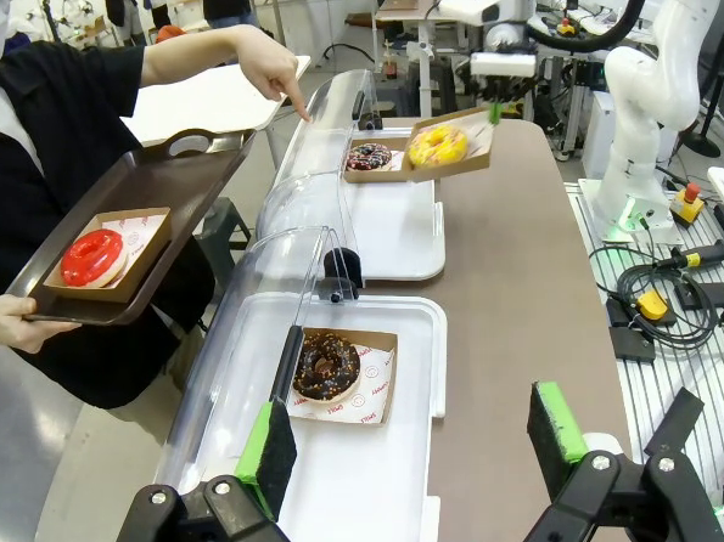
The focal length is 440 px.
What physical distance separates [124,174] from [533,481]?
0.683 m

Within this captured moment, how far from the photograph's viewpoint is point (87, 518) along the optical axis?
48.58 inches

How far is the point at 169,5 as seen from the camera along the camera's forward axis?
10.862ft

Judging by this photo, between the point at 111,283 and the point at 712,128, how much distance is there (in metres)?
3.906

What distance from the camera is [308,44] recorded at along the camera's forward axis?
12.192 feet

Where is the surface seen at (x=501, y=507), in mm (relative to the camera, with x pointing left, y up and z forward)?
(-156, -266, 429)

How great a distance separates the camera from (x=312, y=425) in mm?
515

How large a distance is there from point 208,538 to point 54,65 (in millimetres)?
669

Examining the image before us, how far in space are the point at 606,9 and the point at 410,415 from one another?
2.596 metres

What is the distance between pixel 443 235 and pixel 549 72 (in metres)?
2.072

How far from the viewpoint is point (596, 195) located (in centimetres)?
97.9

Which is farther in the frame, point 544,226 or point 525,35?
point 544,226

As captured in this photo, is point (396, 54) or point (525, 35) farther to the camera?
point (396, 54)

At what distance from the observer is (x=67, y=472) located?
1368 mm

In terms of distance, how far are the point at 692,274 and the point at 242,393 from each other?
927mm

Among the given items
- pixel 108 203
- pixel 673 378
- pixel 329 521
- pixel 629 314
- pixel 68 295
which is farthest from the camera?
pixel 629 314

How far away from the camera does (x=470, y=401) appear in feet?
1.725

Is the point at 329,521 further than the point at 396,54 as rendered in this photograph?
No

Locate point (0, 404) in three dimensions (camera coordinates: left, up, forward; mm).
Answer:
(1808, -656, 1591)

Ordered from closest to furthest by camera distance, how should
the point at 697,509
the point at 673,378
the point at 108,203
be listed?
the point at 697,509 → the point at 108,203 → the point at 673,378

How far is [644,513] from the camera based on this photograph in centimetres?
8.0

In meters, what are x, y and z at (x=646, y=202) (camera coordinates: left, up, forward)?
(-0.638, 0.156, 0.839)

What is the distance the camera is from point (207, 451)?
19.49 inches
